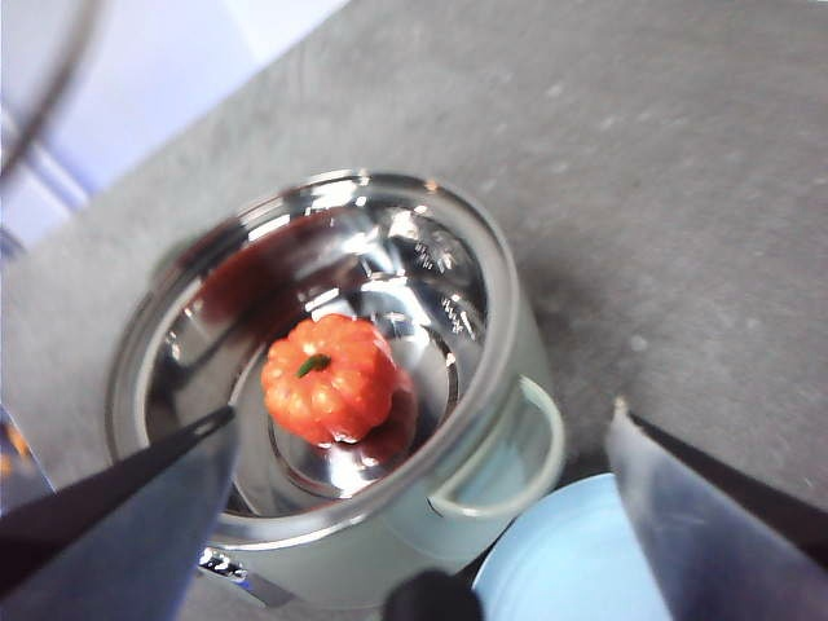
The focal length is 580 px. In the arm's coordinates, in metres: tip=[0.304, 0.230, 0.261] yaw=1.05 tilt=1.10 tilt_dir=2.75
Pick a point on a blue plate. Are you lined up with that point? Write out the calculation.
Blue plate: at (571, 569)
Where the gripper would land, going straight down: below the image
Gap right in the image ≈ 0.029 m
Gap up in the image ≈ 0.038 m
Image right, in the arm's axes = (cos(yaw), sin(yaw)) = (cos(1.05), sin(1.05)) = (0.498, 0.867)
Image up, in the arm's axes = (-sin(yaw), cos(yaw)) = (-0.867, 0.498)
Move = gap right · image right + gap up · image up = 0.029 · (0.498, 0.867) + 0.038 · (-0.867, 0.498) = (-0.019, 0.044) m
Goal = tip + move = (0.304, 0.230) + (-0.019, 0.044) = (0.285, 0.274) m
Length of the move = √((-0.019)² + 0.044²) = 0.048 m
Lined up (within 0.02 m)? 0.048 ≥ 0.02, so no
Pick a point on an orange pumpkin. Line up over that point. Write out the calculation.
Orange pumpkin: at (329, 378)
Where the gripper would land, going straight down: below the image
Gap right in the image ≈ -0.087 m
Gap up in the image ≈ 0.116 m
Image right, in the arm's axes = (cos(yaw), sin(yaw)) = (cos(1.05), sin(1.05)) = (0.498, 0.867)
Image up, in the arm's axes = (-sin(yaw), cos(yaw)) = (-0.867, 0.498)
Move = gap right · image right + gap up · image up = -0.087 · (0.498, 0.867) + 0.116 · (-0.867, 0.498) = (-0.144, -0.018) m
Goal = tip + move = (0.304, 0.230) + (-0.144, -0.018) = (0.160, 0.212) m
Length of the move = √((-0.144)² + (-0.018)²) = 0.145 m
Lined up to begin with (within 0.02 m)? 0.145 ≥ 0.02, so no
